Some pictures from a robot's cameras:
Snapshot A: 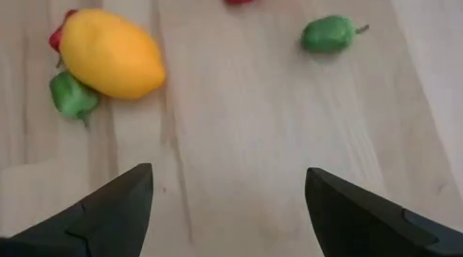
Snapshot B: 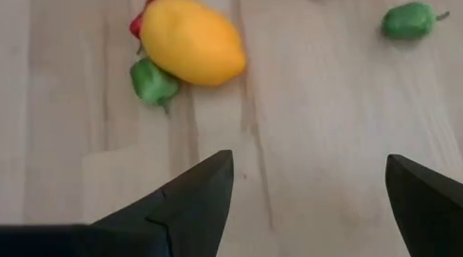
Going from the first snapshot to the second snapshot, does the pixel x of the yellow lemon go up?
yes
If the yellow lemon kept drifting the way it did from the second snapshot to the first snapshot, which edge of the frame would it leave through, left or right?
left
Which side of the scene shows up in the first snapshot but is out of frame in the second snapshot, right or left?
right
